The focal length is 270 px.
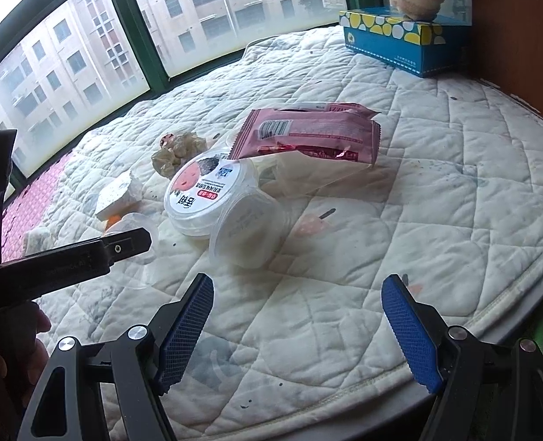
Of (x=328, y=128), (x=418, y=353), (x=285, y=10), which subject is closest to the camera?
(x=418, y=353)

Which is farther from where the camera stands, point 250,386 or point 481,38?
point 481,38

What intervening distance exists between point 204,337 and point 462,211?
21.9 cm

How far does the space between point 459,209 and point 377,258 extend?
8.2 cm

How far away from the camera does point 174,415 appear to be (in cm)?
14.3

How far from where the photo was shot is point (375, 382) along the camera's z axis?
127mm

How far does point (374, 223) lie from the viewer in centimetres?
19.7

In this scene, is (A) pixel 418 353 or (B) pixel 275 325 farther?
(B) pixel 275 325

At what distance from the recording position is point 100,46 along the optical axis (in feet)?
1.603

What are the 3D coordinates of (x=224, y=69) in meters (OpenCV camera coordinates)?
(-0.118, -0.351, 0.557)

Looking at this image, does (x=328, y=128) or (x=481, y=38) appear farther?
(x=481, y=38)

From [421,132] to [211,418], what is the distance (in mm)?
320

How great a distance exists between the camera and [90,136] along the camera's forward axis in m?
0.569

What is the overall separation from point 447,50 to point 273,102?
289mm

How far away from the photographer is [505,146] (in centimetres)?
19.6

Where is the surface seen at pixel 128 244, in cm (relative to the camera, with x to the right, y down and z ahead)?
(-10.2, 1.8, 17.2)

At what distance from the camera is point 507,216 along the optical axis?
156 millimetres

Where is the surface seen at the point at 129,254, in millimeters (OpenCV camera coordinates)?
(-103, 25, 175)

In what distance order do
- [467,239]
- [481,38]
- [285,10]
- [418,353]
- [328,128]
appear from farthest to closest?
[285,10], [481,38], [328,128], [467,239], [418,353]

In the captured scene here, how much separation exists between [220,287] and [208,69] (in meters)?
0.614

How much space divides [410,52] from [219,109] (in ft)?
1.050

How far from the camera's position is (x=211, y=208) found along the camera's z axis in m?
0.209

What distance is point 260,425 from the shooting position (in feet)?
0.427
